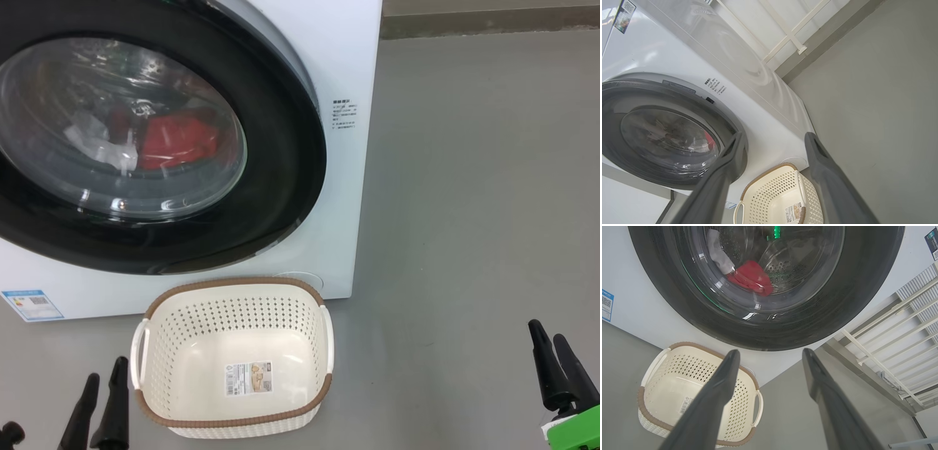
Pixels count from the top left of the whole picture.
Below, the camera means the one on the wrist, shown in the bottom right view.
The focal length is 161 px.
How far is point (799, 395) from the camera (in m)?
0.842
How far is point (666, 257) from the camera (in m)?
0.308
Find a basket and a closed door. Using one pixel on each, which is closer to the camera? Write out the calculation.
Basket: at (684, 362), depth: about 48.8 cm
Closed door: at (867, 277), depth: about 31.2 cm
Compare the depths: 31.2 < 48.8
Closer: closed door
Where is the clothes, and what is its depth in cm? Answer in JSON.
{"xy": [751, 277], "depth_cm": 44.7}
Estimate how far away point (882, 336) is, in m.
1.537
